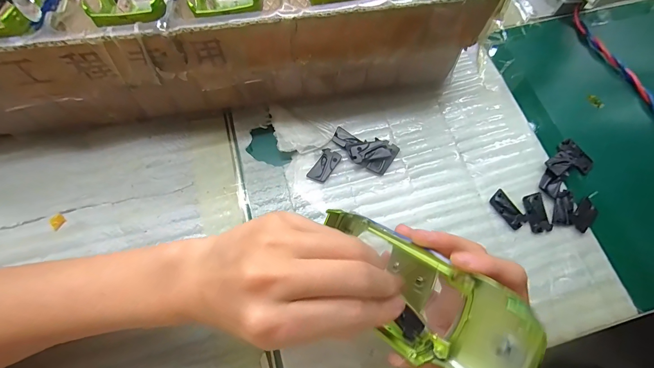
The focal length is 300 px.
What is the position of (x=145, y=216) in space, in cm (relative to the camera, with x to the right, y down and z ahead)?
(-15.4, 2.8, 25.8)

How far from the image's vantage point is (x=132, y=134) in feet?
0.927

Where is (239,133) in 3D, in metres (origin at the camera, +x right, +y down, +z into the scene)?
(-0.084, -0.048, 0.290)

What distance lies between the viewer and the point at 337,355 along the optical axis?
0.740 feet

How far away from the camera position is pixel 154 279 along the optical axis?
0.171 meters

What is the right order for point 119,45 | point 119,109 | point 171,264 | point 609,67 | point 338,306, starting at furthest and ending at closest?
1. point 609,67
2. point 119,109
3. point 119,45
4. point 171,264
5. point 338,306

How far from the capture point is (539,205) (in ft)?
0.869

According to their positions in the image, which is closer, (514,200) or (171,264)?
(171,264)

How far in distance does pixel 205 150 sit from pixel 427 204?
208 millimetres

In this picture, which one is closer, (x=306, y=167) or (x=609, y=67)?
(x=306, y=167)

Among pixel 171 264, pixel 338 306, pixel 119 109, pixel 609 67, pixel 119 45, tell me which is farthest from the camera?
pixel 609 67

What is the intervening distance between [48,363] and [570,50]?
554mm

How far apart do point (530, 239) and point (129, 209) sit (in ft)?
1.121

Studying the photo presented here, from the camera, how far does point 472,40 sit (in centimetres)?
25.5

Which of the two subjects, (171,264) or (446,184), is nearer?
(171,264)

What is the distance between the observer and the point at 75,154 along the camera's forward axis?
278 mm

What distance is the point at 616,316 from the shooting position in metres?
0.239

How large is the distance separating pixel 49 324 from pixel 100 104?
17.2 centimetres

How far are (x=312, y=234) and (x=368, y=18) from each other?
0.165 metres

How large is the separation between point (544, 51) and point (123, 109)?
431mm

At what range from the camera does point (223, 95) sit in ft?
0.920

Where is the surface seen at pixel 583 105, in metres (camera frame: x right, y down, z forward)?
(0.266, -0.081, 0.315)

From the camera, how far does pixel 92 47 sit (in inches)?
7.96
